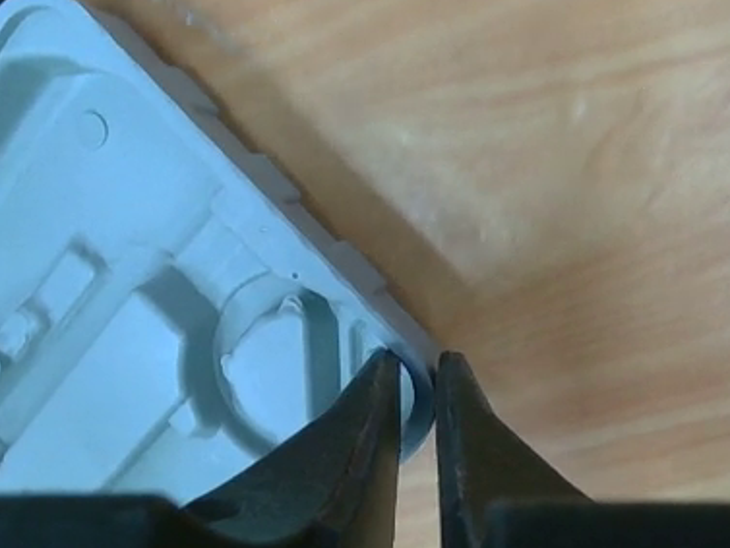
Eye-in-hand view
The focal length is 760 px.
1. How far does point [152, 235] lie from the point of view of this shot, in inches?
7.0 inches.
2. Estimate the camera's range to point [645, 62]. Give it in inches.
5.6 inches.
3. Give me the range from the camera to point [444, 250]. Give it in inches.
6.4 inches.
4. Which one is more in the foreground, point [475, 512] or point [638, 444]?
Point [475, 512].
